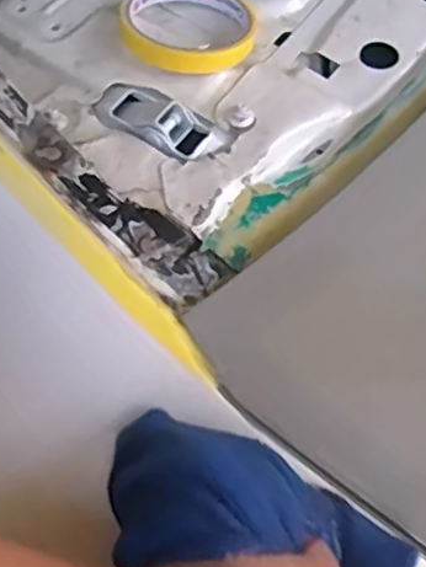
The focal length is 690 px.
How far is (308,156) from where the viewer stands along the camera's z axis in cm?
39.8

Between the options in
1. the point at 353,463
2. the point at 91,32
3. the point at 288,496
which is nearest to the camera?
the point at 288,496

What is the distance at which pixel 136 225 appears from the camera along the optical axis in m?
0.365

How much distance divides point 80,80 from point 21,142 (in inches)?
3.00

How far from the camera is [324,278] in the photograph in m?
0.350

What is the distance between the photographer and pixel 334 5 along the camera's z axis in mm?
456

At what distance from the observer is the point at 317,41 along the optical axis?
1.457 feet

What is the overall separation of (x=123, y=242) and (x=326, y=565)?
17.1cm

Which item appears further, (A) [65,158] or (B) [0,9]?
(B) [0,9]

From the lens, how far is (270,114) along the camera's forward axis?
1.325 ft

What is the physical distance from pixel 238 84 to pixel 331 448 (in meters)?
0.214

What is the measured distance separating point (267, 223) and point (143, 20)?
0.559ft

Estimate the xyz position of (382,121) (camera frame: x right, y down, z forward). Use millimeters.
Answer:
(99, -96, 401)

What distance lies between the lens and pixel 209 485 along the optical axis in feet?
0.965

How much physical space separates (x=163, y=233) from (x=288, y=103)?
11.6 centimetres

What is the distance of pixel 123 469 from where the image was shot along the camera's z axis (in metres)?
0.328

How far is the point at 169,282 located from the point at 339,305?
8.6 centimetres

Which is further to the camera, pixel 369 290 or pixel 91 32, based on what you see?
pixel 91 32

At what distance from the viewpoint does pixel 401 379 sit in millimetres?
348

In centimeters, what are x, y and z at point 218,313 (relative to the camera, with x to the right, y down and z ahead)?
(0.2, 1.3, 35.2)

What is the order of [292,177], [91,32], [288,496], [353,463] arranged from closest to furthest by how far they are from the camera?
[288,496] → [353,463] → [292,177] → [91,32]

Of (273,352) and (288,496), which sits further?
(273,352)

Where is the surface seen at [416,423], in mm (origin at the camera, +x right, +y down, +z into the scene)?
(95, 64, 345)
